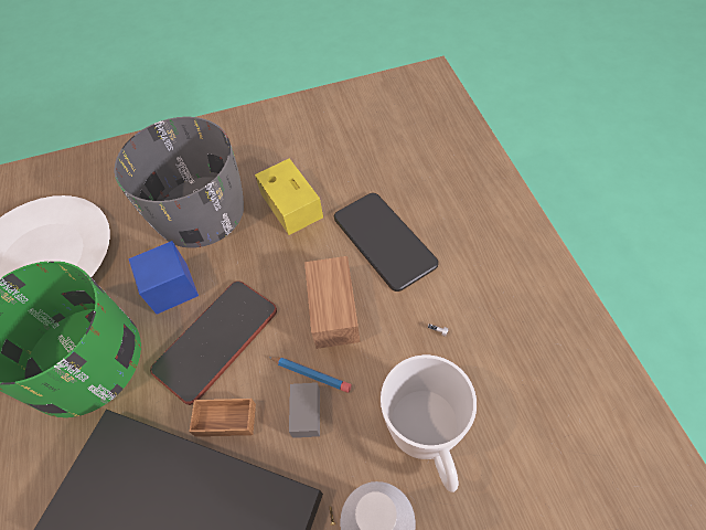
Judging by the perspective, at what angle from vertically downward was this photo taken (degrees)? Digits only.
33
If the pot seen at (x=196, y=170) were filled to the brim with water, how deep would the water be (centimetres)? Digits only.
10.6
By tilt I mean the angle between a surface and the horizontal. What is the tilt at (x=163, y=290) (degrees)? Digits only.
90
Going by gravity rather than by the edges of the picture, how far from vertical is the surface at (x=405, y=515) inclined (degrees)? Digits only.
29
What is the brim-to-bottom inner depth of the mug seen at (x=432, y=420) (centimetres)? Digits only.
7.8
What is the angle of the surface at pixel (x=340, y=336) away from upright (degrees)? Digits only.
0
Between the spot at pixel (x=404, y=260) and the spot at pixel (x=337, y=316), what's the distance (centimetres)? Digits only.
13.3
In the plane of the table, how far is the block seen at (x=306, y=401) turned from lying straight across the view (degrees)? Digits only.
88
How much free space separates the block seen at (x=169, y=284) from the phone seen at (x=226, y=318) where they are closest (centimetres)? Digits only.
2.6
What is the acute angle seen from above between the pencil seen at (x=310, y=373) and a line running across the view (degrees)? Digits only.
23
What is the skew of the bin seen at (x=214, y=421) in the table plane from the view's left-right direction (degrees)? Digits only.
1
